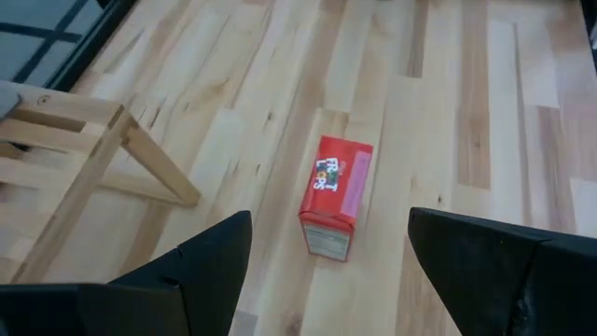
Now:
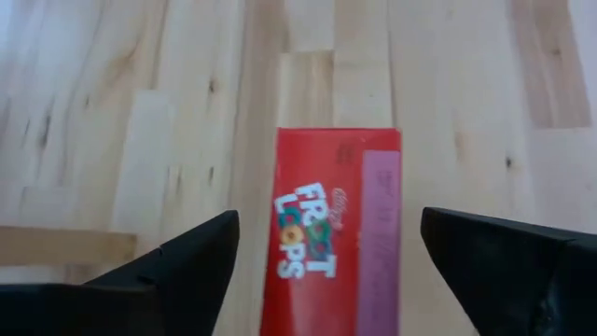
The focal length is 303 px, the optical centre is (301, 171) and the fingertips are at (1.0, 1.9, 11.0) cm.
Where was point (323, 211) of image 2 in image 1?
[336, 168]
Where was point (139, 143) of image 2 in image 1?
[215, 139]
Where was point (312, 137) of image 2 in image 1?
[336, 142]
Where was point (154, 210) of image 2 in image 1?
[216, 181]
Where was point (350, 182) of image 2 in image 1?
[348, 160]
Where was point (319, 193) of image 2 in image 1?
[335, 161]
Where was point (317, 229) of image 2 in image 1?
[332, 174]
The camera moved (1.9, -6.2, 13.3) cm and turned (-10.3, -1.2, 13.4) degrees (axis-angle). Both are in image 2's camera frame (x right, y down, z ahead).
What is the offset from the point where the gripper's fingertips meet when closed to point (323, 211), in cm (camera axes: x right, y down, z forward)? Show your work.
Same point in image 1: (336, 168)
Lens distortion: small
Without the rotation = (336, 168) rotated by (10.3, 1.2, -13.4) degrees = (335, 104)
Shift in y = 104 − 211 = -107 px
Pixels from centre = 104 − 171 = -67 px
Depth = (focal length × move down − pixels from centre × move ahead) / shift = (303 × (-6.2) − (-67) × 13.3) / (-107) = (-1878.6 − (-891.1)) / (-107) = -987.5 / (-107) = 9.2 cm
Right of the camera = (x − centre x) × depth / focal length = (323 − 301) × 9.2 / 303 = 0.7 cm
Down from the camera = (y − centre y) × depth / focal length = (211 − 171) × 9.2 / 303 = 1.2 cm
From the fingertips = (right, down, depth) − fingertips = (0.7, 1.2, 9.2) − (1.0, 1.9, 11.0) = (-0.3, -0.7, -1.8) cm
If I closed now, would that point be between the fingertips? maybe
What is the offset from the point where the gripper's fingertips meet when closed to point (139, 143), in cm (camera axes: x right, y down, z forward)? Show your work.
Same point in image 1: (215, 139)
Lens distortion: small
Without the rotation = (215, 139) rotated by (10.3, 1.2, -13.4) degrees = (208, 104)
Shift in x = 208 − 139 = 69 px
Pixels from centre = 208 − 301 = -93 px
Depth = (focal length × move right − pixels from centre × move ahead) / shift = (303 × 1.9 − (-93) × 13.3) / 69 = (575.7 − (-1236.9)) / 69 = 1812.6 / 69 = 26.3 cm
Right of the camera = (x − centre x) × depth / focal length = (139 − 301) × 26.3 / 303 = -14.1 cm
Down from the camera = (y − centre y) × depth / focal length = (143 − 171) × 26.3 / 303 = -2.4 cm
From the fingertips = (right, down, depth) − fingertips = (-14.1, -2.4, 26.3) − (1.0, 1.9, 11.0) = (-15.1, -4.3, 15.3) cm
If I closed now, would that point be between the fingertips? no
